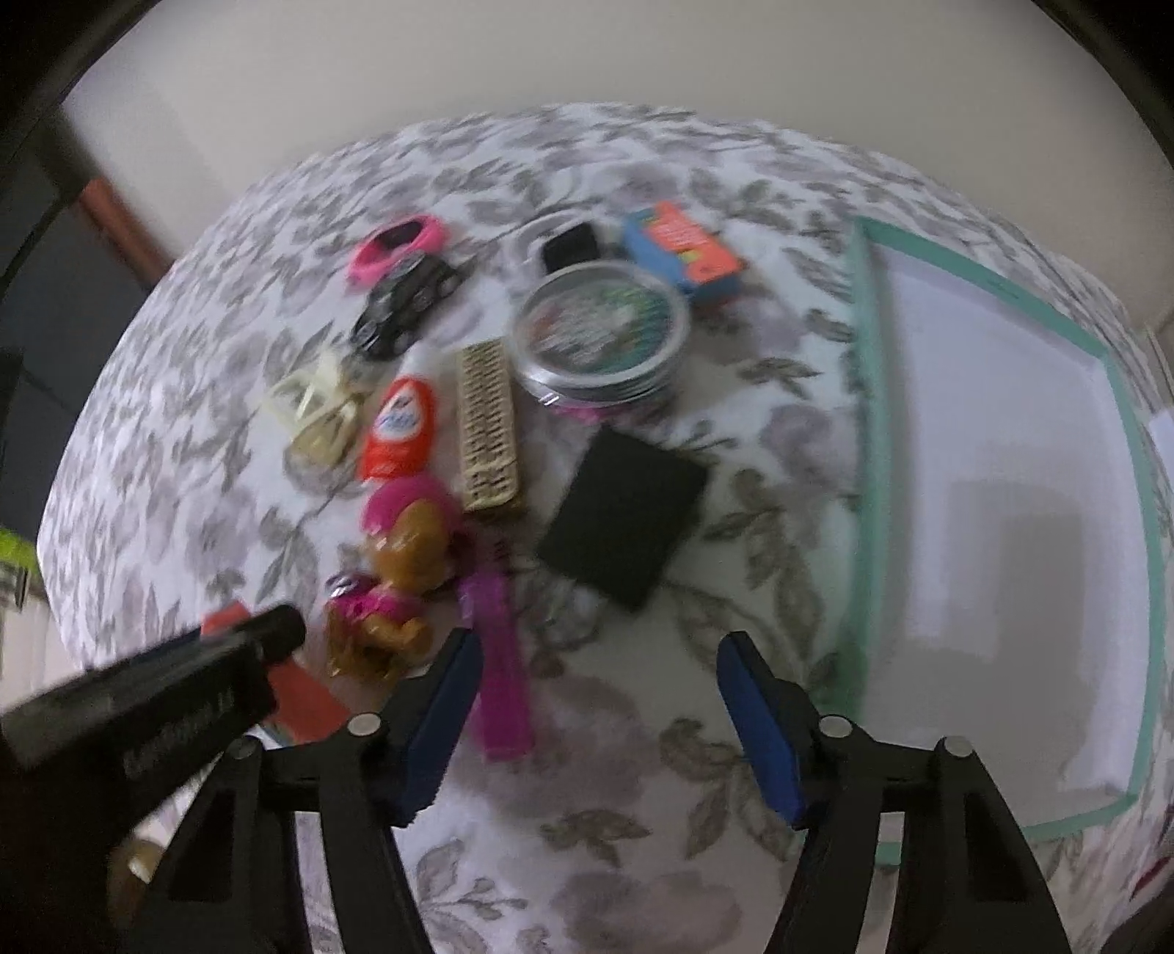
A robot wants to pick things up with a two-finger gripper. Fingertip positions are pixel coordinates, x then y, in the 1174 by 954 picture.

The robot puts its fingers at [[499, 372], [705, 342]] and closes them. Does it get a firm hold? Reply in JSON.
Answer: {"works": true}

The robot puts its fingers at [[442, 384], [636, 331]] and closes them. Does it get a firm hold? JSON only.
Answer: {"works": false, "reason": "finger_hits_object"}

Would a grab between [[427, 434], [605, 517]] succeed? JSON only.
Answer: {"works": false, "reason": "finger_hits_object"}

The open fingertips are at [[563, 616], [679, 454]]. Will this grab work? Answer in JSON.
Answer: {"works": true}

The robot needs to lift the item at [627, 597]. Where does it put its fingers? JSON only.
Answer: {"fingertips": [[548, 496], [707, 568]]}

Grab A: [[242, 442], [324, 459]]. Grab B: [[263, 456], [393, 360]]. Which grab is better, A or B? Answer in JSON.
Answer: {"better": "B", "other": "finger_hits_object"}

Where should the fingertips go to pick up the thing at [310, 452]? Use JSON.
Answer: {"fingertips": [[285, 454], [371, 361]]}

